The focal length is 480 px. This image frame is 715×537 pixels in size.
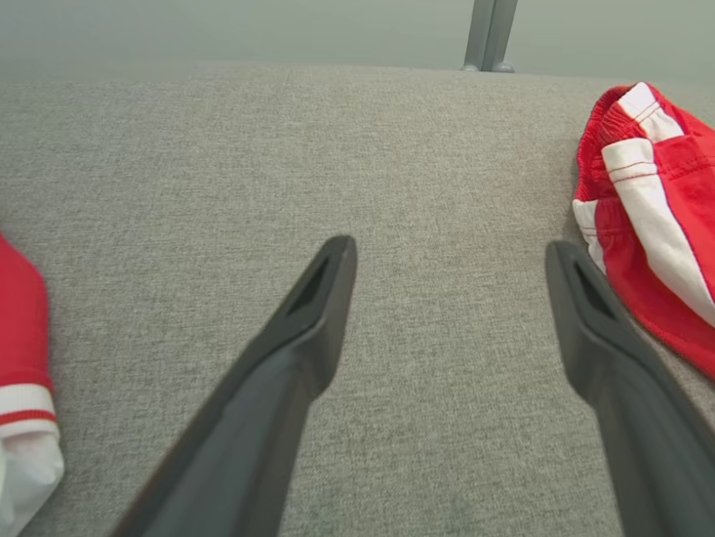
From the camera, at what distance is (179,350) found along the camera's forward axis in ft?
0.657

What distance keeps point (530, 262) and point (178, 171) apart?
0.194 m

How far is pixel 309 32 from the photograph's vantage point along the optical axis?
1.885 feet

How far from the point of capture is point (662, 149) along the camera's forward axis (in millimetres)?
228

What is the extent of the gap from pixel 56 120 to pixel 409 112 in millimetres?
216

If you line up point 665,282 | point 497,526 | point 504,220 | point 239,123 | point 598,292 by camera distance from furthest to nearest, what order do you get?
1. point 239,123
2. point 504,220
3. point 665,282
4. point 497,526
5. point 598,292

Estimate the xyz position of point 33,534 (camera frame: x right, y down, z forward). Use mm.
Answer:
(-98, 81, 162)

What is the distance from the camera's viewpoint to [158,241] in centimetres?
23.6

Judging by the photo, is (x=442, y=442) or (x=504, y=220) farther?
(x=504, y=220)

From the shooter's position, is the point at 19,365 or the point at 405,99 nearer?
the point at 19,365

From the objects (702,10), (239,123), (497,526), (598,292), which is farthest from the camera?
(702,10)

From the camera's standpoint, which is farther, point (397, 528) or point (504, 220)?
point (504, 220)

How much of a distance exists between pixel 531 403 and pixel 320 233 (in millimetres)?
126

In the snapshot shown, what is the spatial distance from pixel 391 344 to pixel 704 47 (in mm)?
808

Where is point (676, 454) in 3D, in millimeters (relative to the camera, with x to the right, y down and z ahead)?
(44, 26, 60)

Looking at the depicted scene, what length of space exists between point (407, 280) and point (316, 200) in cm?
7.0

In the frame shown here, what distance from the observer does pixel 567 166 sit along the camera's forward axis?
290 mm

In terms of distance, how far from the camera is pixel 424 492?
0.168 m

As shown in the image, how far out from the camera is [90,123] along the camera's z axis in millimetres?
298

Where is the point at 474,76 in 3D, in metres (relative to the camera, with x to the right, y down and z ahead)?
(0.096, -0.160, 0.376)

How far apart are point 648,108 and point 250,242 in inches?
8.91

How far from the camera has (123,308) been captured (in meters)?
0.212

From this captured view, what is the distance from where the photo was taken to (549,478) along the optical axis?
0.559 ft
